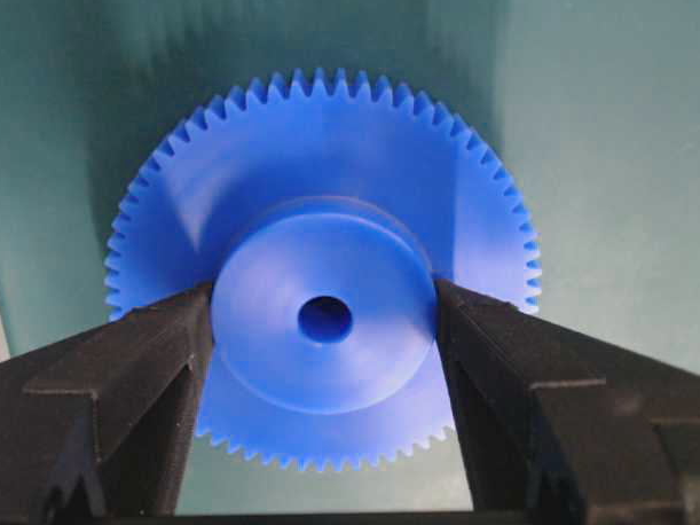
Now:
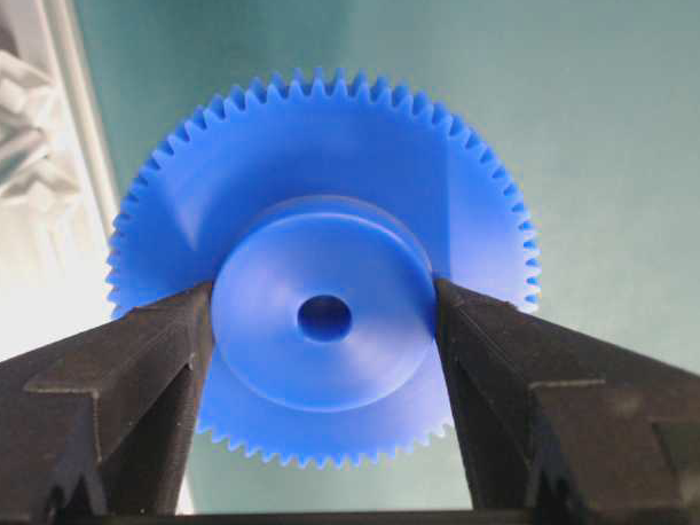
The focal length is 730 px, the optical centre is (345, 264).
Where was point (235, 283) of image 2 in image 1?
moved
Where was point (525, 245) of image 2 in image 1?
moved
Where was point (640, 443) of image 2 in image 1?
on the gripper
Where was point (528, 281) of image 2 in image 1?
moved
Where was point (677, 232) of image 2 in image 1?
out of view
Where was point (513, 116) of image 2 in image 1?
[598, 206]
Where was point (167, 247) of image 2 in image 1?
moved
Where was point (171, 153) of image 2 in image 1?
moved
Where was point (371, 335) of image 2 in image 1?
moved
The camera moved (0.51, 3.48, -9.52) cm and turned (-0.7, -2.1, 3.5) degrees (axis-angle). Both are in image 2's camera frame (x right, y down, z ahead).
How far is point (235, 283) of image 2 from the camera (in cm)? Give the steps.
Match in image 1: it moved, so can't triangulate
Depth ≈ 15.7 cm
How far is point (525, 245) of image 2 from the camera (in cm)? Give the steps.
Match in image 1: it moved, so can't triangulate
Depth ≈ 17.2 cm
